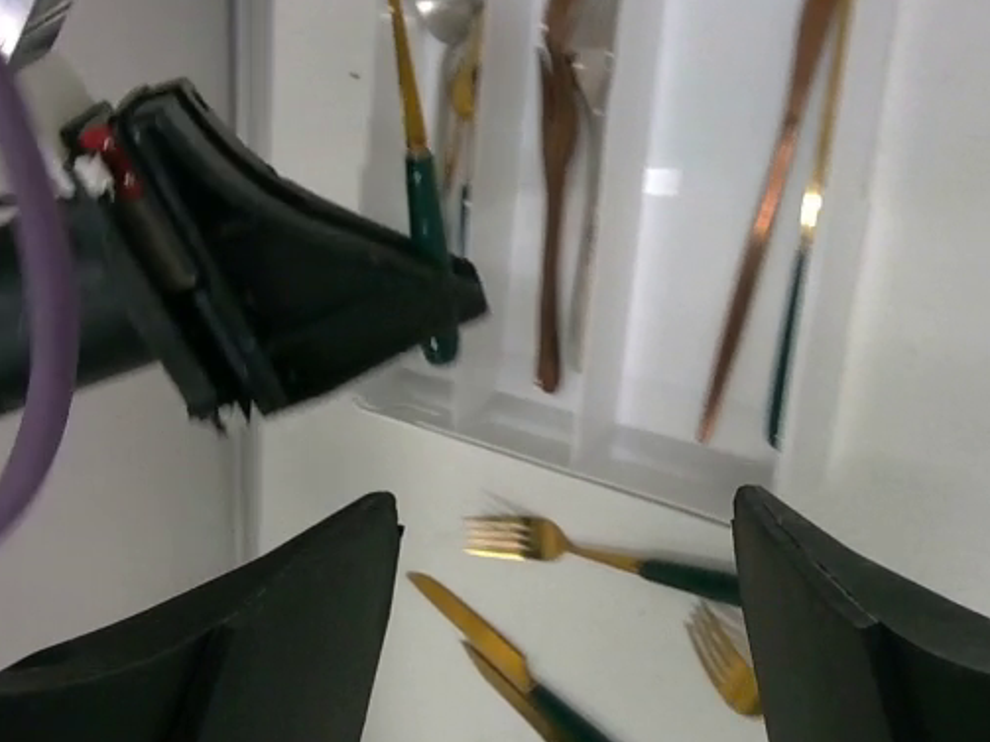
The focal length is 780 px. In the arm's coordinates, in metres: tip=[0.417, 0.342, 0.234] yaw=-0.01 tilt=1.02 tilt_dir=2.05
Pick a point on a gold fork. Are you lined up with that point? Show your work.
Gold fork: at (727, 666)
Where the gripper would land if it went straight down: (888, 439)
Gap right in the picture ≈ -0.073 m
Gap up in the picture ≈ -0.107 m
Picture right, in the arm's axes = (cos(yaw), sin(yaw)) = (cos(-0.01), sin(-0.01)) = (1.000, -0.010)
Picture up, in the arm's axes = (-sin(yaw), cos(yaw)) = (0.010, 1.000)
Move = gap right × picture right + gap up × picture up = -0.073 × (1.000, -0.010) + (-0.107) × (0.010, 1.000) = (-0.074, -0.106) m
Target = tip + move = (0.417, 0.342) + (-0.074, -0.106) = (0.343, 0.236) m
Distance to move = √((-0.074)² + (-0.106)²) = 0.129 m
Lined up (within 0.02 m)? 0.129 ≥ 0.02, so no
